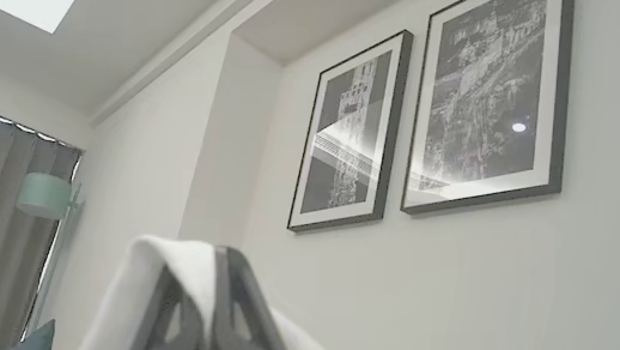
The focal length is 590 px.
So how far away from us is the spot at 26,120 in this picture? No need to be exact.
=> 143 inches
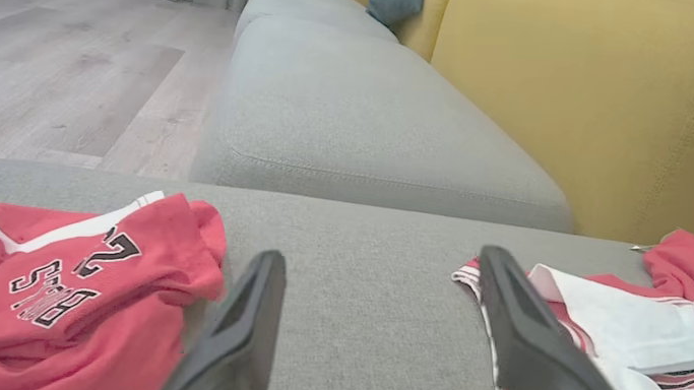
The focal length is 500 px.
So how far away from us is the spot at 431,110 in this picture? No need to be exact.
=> 36 inches
